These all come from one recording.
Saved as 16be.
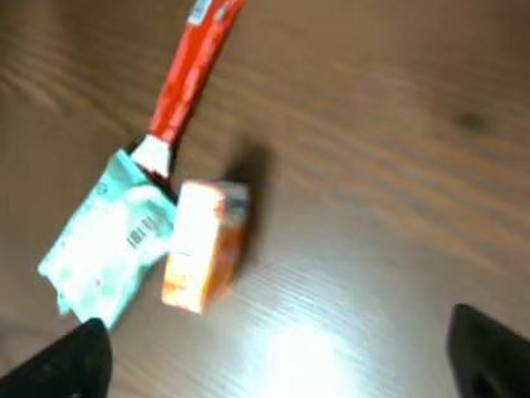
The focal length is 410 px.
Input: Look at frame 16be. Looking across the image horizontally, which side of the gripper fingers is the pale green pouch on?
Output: left
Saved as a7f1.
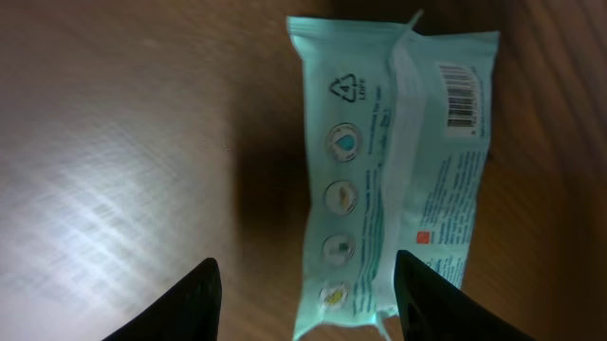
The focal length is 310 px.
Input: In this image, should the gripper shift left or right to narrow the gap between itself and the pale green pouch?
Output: right
